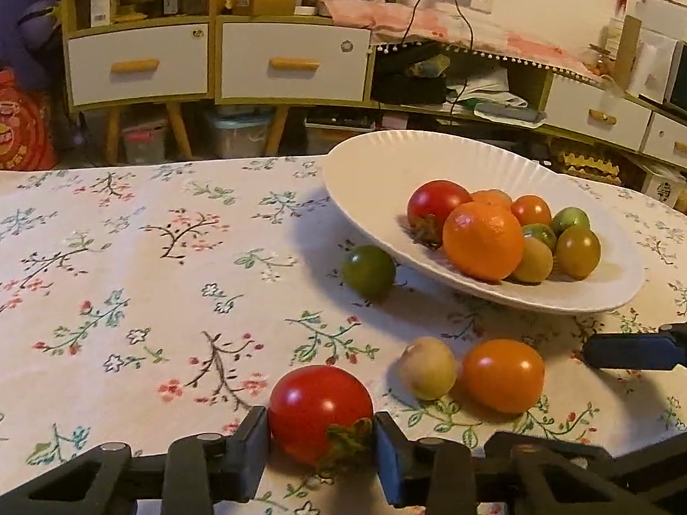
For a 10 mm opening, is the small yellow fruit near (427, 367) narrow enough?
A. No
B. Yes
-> A. No
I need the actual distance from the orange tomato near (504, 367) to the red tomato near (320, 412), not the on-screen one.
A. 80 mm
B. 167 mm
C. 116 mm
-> A. 80 mm
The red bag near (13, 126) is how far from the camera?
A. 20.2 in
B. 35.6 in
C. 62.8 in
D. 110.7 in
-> B. 35.6 in
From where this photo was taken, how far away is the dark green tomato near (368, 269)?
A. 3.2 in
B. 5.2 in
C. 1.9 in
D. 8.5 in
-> D. 8.5 in
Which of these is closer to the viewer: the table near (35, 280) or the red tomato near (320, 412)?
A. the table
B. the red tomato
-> B. the red tomato
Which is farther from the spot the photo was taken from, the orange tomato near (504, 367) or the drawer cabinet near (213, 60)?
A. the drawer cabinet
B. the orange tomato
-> A. the drawer cabinet
